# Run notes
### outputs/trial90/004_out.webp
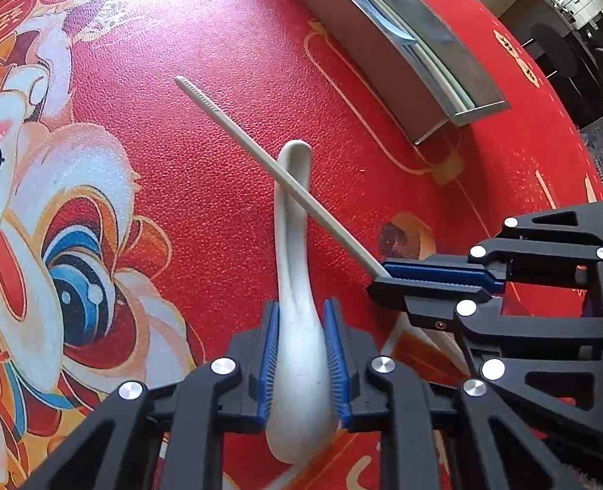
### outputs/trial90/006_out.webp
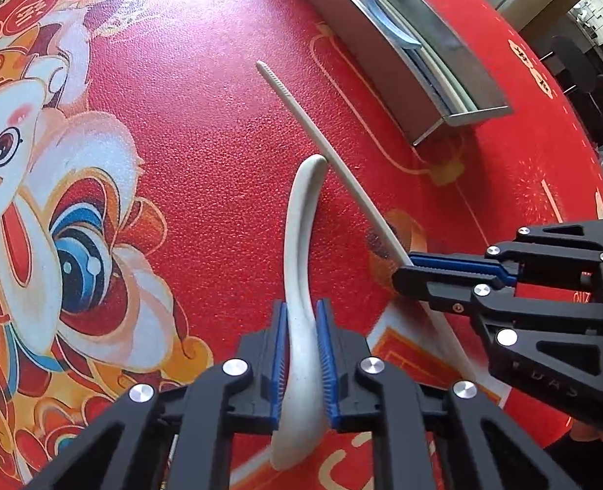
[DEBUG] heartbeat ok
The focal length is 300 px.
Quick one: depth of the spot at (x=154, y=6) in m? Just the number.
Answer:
0.159
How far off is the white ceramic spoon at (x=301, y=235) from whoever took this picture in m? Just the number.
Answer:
0.140
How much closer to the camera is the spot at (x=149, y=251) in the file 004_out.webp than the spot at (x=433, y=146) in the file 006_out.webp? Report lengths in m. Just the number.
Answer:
0.069
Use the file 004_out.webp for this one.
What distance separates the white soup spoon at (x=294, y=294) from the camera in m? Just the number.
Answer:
0.126
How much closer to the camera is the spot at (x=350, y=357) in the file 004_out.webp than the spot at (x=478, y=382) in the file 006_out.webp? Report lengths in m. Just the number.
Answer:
0.074
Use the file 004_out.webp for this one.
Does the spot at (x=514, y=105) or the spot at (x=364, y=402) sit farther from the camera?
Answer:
spot at (x=514, y=105)
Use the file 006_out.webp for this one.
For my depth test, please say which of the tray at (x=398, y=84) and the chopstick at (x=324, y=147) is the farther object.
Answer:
tray
